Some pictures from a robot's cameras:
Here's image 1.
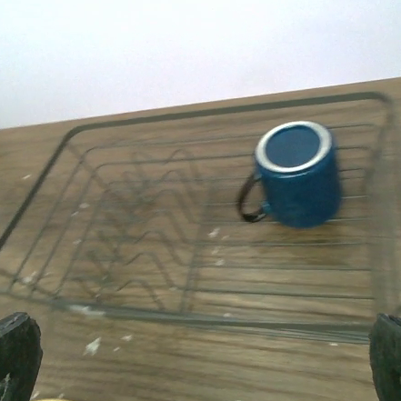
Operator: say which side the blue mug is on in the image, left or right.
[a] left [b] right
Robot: b
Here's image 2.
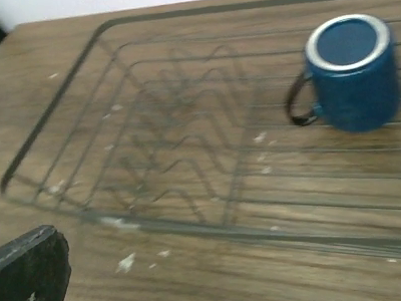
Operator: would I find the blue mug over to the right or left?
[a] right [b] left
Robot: a
